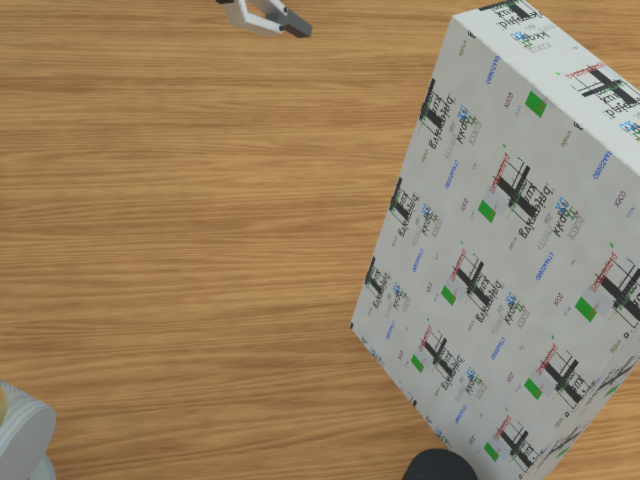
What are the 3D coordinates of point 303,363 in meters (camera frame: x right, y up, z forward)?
(-0.013, -0.097, 0.669)

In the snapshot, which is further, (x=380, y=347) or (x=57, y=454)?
(x=380, y=347)

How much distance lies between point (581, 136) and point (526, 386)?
7.05 inches

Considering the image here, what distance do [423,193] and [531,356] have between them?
12.4 cm

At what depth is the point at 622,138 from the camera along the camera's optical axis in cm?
42.9

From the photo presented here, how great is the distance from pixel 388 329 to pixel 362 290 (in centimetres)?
3.7

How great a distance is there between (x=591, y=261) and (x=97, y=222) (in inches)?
17.06

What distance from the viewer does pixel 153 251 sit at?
0.718 meters

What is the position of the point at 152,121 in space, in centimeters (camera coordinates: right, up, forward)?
(-16.2, 11.5, 82.5)

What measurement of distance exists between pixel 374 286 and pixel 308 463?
0.456 feet

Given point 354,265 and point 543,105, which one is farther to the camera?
point 354,265

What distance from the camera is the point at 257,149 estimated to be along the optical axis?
0.824 meters

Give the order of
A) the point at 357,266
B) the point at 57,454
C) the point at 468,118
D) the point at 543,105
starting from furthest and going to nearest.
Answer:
the point at 357,266 → the point at 57,454 → the point at 468,118 → the point at 543,105

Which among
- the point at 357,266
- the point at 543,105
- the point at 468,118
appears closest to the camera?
the point at 543,105

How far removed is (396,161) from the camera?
84.6 cm

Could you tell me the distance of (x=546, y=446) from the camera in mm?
545

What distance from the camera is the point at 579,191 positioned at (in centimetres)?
44.7

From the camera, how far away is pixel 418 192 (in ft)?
1.840

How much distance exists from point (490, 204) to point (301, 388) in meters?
0.230

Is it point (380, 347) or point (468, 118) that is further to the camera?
point (380, 347)

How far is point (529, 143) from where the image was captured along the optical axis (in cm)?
46.4

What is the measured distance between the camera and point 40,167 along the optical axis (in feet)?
2.493

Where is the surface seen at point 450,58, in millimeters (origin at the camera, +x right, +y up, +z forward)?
(76, 105, 492)
